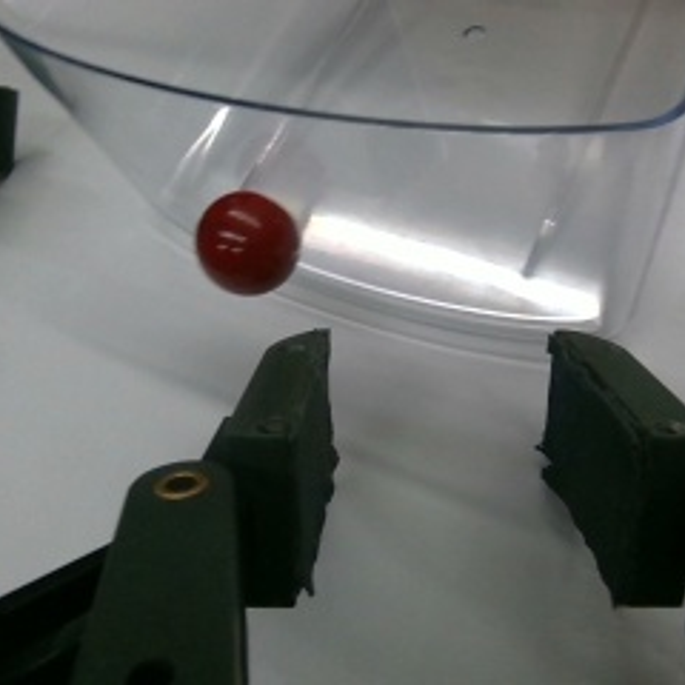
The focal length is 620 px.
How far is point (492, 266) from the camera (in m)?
0.138
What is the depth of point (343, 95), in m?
0.182
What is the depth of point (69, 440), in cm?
13.2
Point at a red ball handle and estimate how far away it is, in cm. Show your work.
Position in the image: (249, 244)
Edges: (200, 220), (294, 267)
Size in the image = sqrt((294 - 200)^2 + (267 - 220)^2) = 105 px
Real size ≈ 1.6 cm
Depth = focal length * real size / size in the image = 620 * 1.6 / 105 = 9.4 cm
